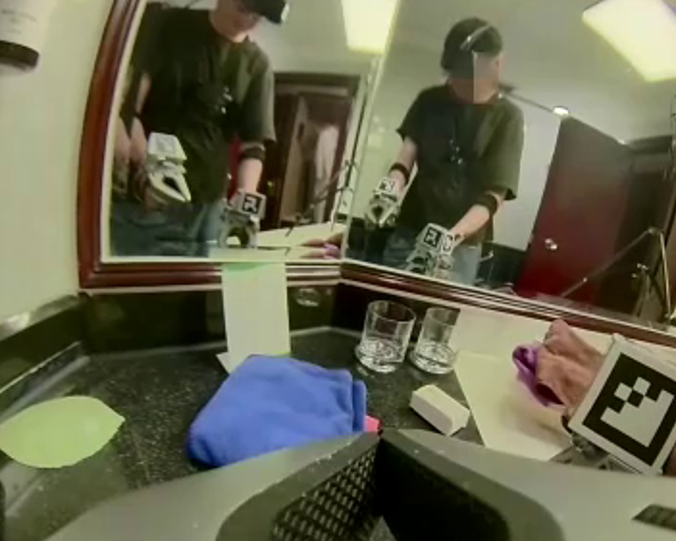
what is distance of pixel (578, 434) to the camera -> The depth of pixel (578, 434) is 124 mm.
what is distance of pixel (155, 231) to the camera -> The depth of pixel (155, 231) is 346 mm.
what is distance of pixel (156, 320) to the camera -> The depth of pixel (156, 320) is 365 mm.
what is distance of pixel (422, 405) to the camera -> The depth of pixel (422, 405) is 341 mm.
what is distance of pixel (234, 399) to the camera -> The depth of pixel (234, 399) is 286 mm.
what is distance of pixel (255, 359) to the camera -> The depth of pixel (255, 359) is 343 mm.
